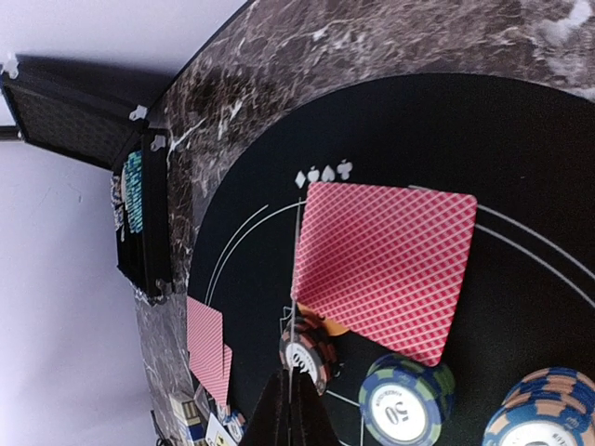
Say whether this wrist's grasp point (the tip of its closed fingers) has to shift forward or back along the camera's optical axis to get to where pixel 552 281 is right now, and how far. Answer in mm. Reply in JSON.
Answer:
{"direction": "back", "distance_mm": 19}

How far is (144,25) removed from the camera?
263 millimetres

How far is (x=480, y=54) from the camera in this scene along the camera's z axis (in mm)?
90

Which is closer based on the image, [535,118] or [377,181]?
[535,118]

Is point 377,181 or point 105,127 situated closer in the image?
point 377,181

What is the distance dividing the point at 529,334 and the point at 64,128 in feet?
1.908

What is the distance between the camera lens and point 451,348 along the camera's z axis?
0.104 meters

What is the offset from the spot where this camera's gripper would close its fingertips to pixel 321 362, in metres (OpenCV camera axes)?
(0.015, 0.016, 0.052)

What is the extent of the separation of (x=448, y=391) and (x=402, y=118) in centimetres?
10.7

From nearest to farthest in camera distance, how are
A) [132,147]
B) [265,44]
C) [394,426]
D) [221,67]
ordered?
[394,426]
[265,44]
[221,67]
[132,147]

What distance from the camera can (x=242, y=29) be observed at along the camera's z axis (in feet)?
0.725

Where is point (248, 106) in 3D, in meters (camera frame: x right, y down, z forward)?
(-0.029, -0.084, 0.216)

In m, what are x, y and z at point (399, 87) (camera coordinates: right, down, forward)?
(0.045, -0.056, 0.117)

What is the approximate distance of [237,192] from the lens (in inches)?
8.95

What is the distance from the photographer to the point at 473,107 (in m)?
0.094

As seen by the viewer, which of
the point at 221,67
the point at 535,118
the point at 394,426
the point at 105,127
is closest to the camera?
the point at 535,118

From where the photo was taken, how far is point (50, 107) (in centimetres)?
33.4

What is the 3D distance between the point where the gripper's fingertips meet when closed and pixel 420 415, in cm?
5.1

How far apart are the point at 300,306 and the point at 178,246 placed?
0.228 meters

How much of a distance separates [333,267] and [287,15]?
0.522ft

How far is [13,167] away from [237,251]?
0.652 m

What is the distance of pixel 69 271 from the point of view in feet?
1.967

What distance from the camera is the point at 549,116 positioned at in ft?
0.237

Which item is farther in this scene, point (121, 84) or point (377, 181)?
point (121, 84)

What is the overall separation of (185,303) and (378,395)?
28.2cm

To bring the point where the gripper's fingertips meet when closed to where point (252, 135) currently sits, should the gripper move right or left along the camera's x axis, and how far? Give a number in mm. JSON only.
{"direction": "left", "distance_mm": 25}

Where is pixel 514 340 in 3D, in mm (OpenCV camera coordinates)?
(77, 40, 84)
